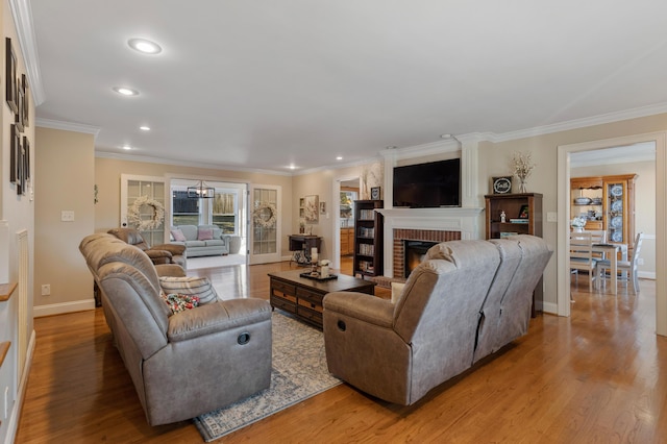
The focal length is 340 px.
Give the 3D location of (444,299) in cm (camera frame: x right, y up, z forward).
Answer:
(63, -44, 195)

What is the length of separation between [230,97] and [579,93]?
3.29 m

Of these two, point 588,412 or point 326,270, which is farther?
point 326,270

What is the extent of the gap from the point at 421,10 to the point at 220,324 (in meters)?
2.13

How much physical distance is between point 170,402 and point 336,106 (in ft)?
9.69

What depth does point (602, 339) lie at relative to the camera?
3.37 metres

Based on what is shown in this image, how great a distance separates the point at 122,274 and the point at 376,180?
516cm

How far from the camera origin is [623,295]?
5.14 metres

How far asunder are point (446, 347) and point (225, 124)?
3.62 meters

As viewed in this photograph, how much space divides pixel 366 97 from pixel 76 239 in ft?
12.7

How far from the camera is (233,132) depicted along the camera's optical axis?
475 cm

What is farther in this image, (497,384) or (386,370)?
(497,384)

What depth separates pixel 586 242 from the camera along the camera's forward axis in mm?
5383

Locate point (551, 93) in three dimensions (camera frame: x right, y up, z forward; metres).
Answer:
(2.02, 1.19, 3.17)

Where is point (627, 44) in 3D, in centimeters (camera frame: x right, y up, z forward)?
(197, 119, 229)

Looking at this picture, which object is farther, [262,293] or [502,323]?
[262,293]

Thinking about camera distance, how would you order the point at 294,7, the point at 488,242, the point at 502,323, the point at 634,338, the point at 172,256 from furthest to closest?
the point at 172,256, the point at 634,338, the point at 502,323, the point at 488,242, the point at 294,7

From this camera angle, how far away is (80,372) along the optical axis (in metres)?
2.62

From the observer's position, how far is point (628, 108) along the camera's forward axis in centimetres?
360

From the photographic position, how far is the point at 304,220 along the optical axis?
8.48 m

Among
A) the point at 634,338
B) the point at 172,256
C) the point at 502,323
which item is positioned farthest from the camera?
the point at 172,256

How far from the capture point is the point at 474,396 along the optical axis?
2.29 m

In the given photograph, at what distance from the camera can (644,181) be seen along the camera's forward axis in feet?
20.9
